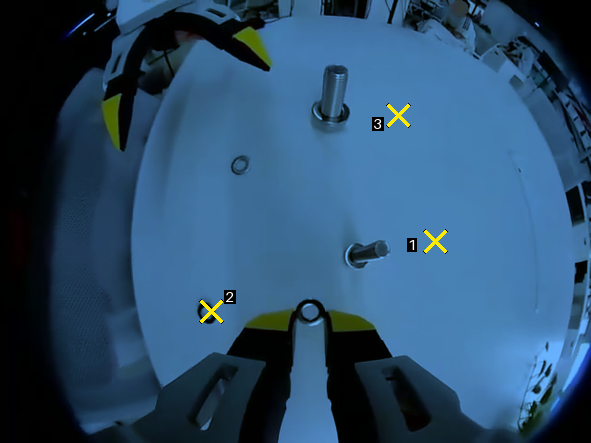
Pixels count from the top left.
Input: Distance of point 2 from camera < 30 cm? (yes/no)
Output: Yes.
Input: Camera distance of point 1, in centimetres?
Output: 14.8 cm or so.
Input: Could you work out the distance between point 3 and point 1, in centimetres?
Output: It comes to 14.3 cm.
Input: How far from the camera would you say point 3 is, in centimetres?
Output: 17.8 cm from the camera.
